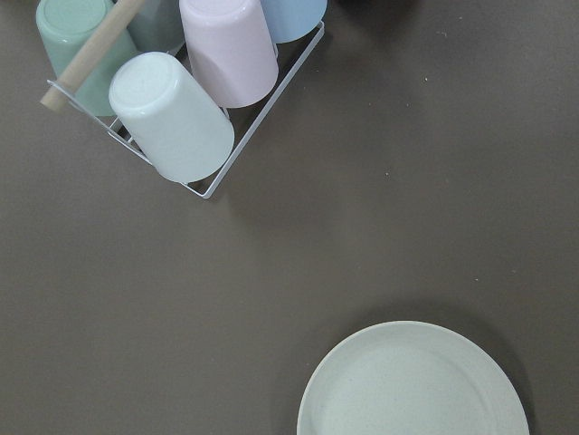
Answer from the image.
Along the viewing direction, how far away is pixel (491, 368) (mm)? 377mm
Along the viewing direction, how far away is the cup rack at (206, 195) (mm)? 439mm
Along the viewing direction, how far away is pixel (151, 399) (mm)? 415mm
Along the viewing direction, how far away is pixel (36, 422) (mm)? 421mm
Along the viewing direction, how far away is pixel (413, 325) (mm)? 383mm
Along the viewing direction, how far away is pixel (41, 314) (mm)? 439mm
